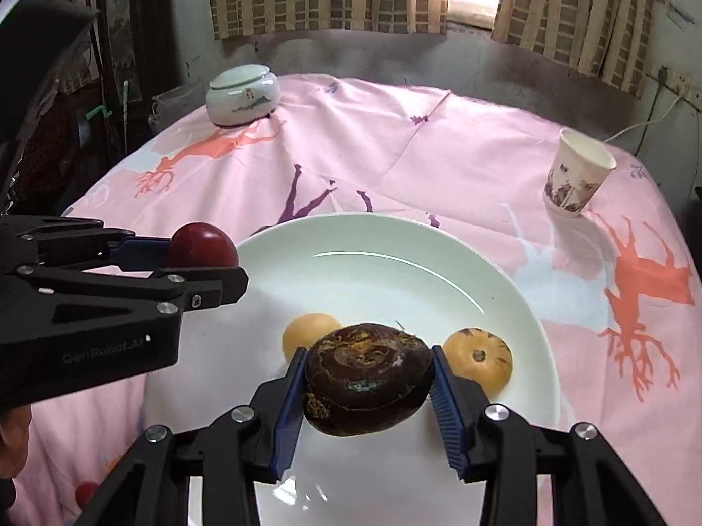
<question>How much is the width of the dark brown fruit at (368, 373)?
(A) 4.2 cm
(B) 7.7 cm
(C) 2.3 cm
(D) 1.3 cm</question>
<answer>(A)</answer>
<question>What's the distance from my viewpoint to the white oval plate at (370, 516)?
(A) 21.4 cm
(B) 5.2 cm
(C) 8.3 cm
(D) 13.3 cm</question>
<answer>(D)</answer>
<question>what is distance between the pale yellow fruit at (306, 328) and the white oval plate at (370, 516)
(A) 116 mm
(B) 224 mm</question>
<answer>(A)</answer>
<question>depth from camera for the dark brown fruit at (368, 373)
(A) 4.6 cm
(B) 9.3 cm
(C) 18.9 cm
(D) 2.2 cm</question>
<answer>(B)</answer>
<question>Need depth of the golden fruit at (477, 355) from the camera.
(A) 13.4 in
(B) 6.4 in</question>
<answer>(B)</answer>
